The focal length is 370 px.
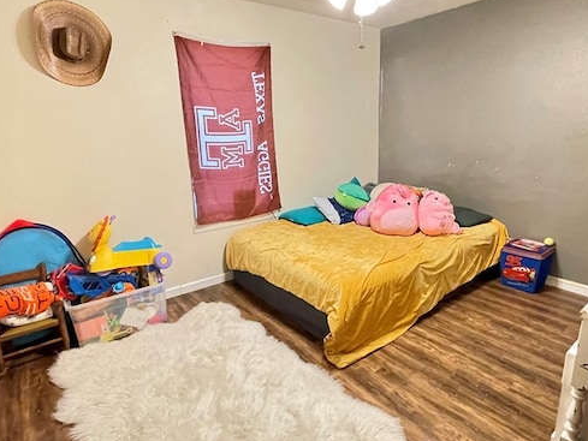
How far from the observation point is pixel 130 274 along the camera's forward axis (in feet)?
8.28

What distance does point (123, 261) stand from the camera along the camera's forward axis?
249 centimetres

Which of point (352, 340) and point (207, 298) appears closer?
point (352, 340)

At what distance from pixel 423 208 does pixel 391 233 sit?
0.36 meters

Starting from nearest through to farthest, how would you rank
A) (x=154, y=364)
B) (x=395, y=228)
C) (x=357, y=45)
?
1. (x=154, y=364)
2. (x=395, y=228)
3. (x=357, y=45)

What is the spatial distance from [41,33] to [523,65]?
3.41m

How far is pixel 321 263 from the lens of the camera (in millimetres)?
2371

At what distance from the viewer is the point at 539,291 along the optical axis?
9.41ft

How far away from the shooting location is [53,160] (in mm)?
2470

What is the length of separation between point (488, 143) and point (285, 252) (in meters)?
2.09

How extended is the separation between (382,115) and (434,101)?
64 centimetres

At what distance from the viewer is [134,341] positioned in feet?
7.67

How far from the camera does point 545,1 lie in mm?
2657

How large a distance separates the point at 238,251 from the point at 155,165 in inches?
36.3

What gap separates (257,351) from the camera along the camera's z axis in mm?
2176

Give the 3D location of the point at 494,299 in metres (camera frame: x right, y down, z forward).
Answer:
(1.57, 0.62, 2.81)

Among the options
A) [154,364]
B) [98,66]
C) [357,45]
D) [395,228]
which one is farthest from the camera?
[357,45]

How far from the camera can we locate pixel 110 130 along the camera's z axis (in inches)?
103

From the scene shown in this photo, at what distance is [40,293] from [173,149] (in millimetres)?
1304

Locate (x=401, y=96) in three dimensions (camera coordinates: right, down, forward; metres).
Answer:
(1.14, -1.31, 3.83)

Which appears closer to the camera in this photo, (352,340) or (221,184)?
(352,340)

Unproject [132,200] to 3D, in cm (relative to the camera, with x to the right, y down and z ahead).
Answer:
(-118, -15, 279)

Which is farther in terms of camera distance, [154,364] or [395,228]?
[395,228]
